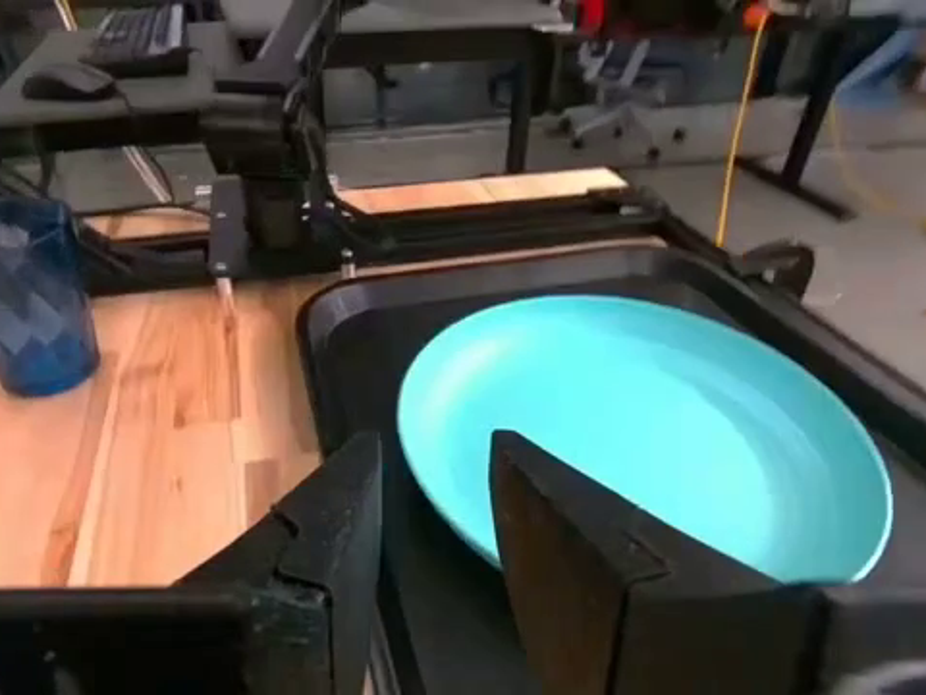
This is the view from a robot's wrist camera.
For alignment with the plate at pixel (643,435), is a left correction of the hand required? No
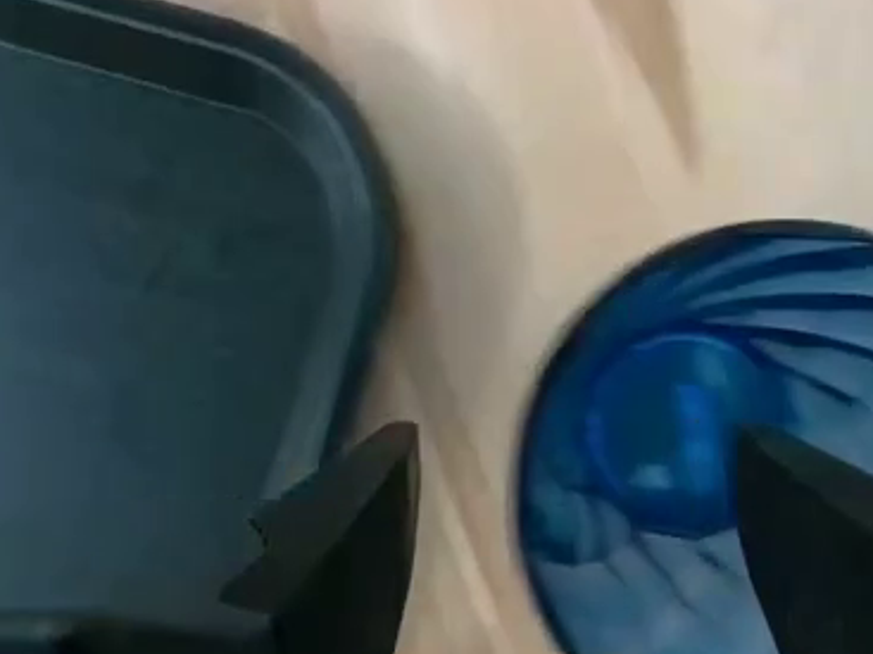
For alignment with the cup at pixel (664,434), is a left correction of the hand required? No
